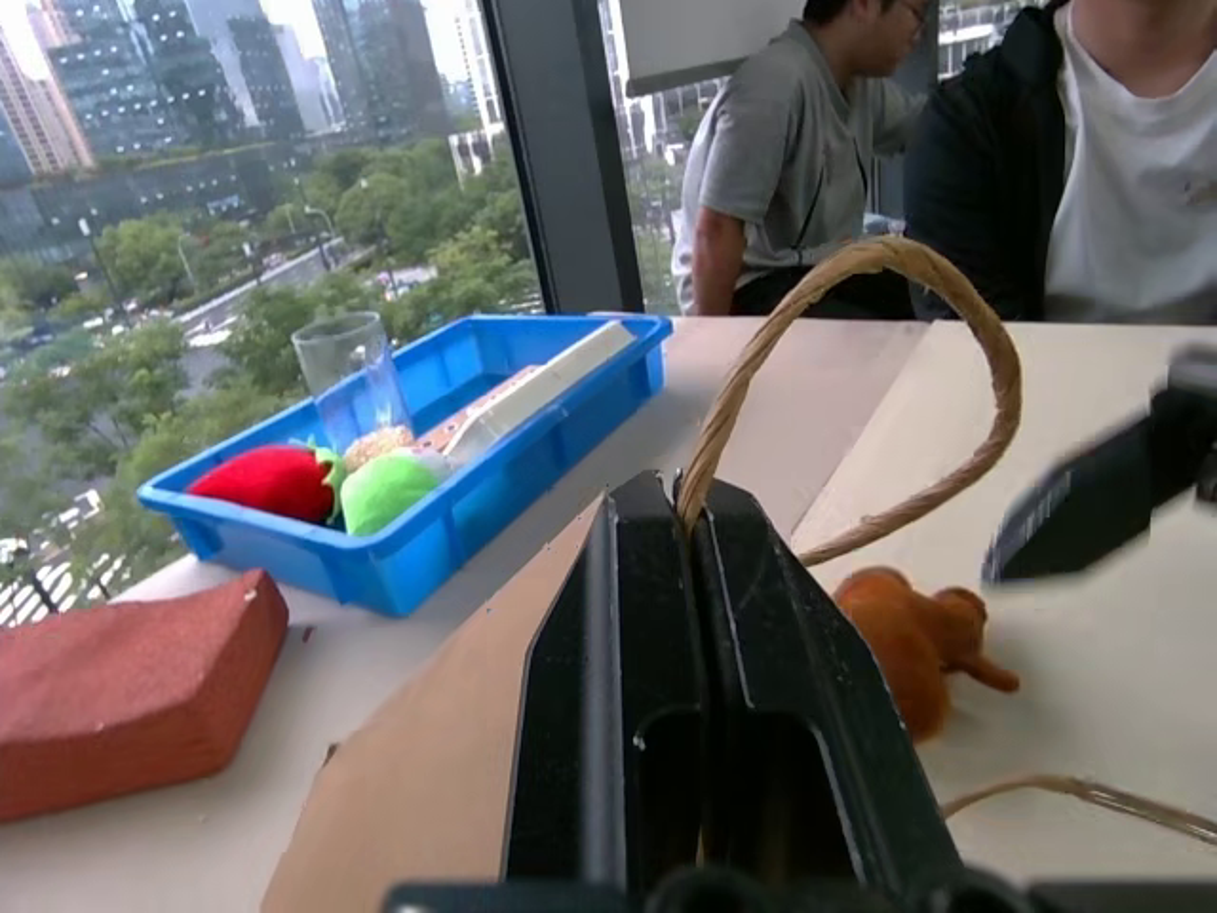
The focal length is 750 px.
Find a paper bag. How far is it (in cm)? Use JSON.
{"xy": [407, 803], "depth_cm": 15.0}
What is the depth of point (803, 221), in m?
1.198
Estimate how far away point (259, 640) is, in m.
0.386
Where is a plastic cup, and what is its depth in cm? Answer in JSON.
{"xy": [345, 352], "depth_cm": 49.3}
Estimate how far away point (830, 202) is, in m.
1.204
